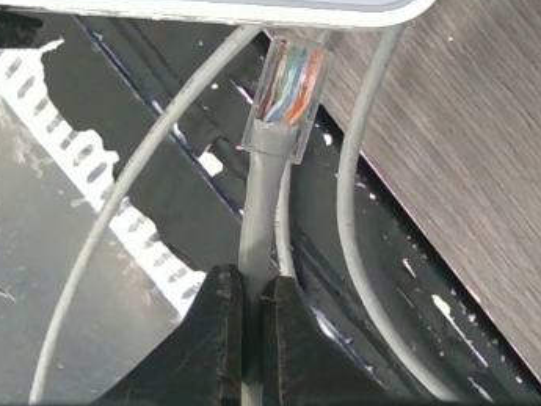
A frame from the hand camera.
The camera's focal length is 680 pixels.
- how far away is the surface at (328, 275) from the surface at (334, 315)
Answer in a sentence.
- That's roughly 21 millimetres.
- closest to cam between the surface at (301, 135) and the surface at (328, 275)? Tell me briefly.
- Looks like the surface at (301, 135).
- From the camera, how far is the surface at (488, 43)? Tell me briefly.
- 253 millimetres, roughly.
